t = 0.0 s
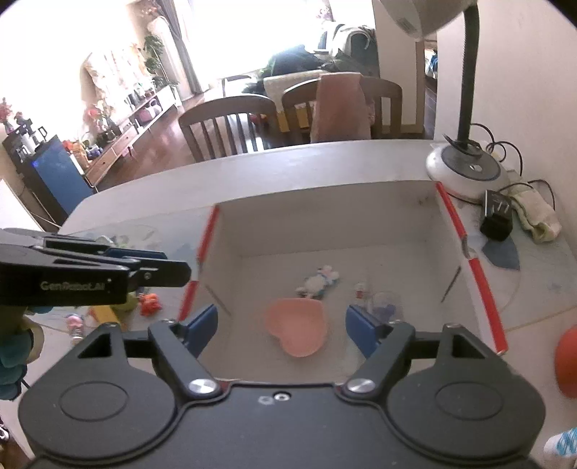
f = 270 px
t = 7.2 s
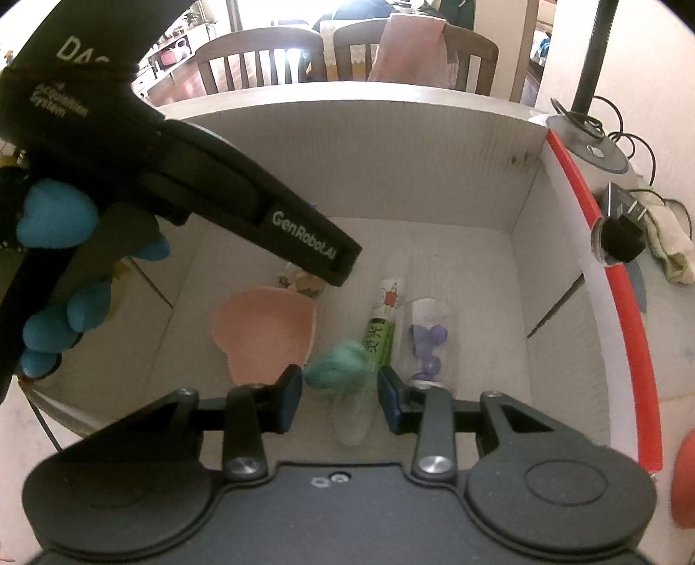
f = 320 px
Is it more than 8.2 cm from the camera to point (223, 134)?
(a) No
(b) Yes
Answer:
(b)
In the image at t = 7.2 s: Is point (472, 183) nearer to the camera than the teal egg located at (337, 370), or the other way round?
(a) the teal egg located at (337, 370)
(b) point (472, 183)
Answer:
(a)
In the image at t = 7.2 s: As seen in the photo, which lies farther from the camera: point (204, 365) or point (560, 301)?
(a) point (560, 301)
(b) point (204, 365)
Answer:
(b)
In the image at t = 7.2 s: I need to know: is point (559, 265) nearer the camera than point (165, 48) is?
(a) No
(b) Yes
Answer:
(b)
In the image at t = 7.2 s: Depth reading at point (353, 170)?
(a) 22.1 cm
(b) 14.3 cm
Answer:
(a)
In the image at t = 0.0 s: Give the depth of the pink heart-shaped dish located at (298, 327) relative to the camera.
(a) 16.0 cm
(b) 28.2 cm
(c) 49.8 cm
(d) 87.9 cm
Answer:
(b)
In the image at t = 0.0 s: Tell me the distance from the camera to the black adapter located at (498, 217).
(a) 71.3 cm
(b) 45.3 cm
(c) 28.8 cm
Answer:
(c)
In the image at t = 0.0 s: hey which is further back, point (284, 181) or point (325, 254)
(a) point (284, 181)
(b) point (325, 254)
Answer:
(a)
